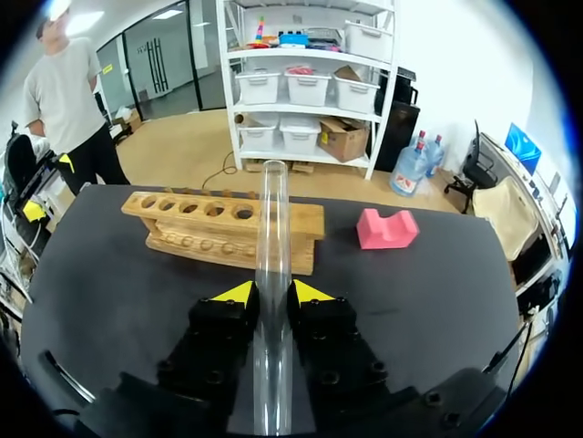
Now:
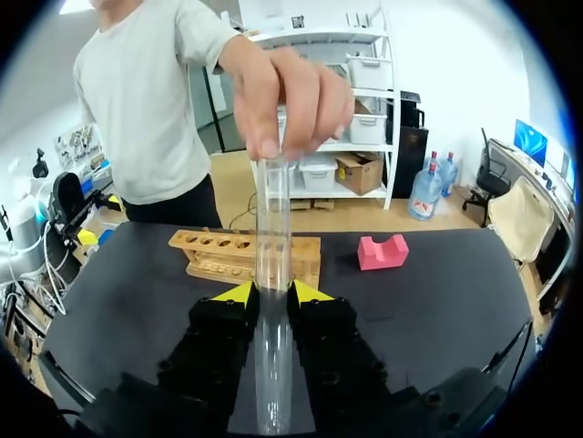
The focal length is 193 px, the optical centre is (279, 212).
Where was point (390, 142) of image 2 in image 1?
[379, 114]
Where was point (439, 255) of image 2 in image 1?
[441, 240]
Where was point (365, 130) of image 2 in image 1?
[355, 97]
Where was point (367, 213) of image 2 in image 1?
[347, 181]
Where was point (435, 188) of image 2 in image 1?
[421, 167]
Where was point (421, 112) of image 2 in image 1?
[414, 90]
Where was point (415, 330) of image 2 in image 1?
[420, 325]
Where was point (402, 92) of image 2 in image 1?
[399, 68]
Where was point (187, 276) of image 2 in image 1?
[147, 250]
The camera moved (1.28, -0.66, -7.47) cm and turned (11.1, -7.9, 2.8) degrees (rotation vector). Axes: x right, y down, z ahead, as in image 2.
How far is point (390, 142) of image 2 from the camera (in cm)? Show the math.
Same point in image 1: (379, 114)
Lens distortion: too large to triangulate
Estimated depth ≈ 126.0 cm
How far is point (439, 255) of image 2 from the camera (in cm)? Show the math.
Same point in image 1: (441, 240)
Lens distortion: too large to triangulate
Estimated depth ≈ 27.0 cm
